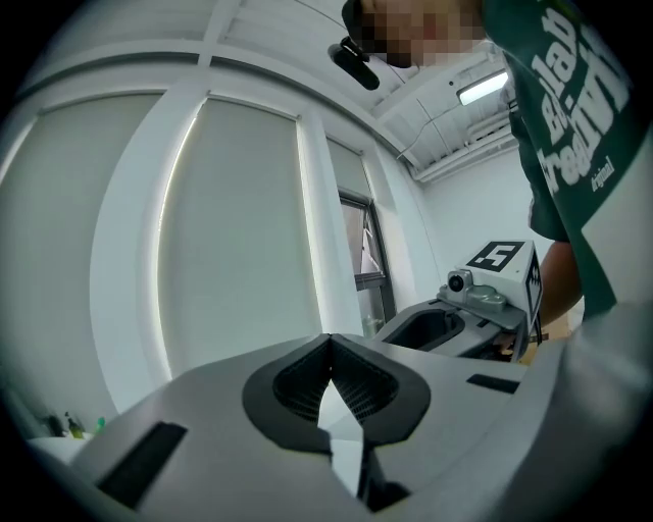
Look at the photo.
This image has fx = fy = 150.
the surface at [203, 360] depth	0.5 m
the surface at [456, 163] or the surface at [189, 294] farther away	The surface at [456, 163]
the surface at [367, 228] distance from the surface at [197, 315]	1.4 m
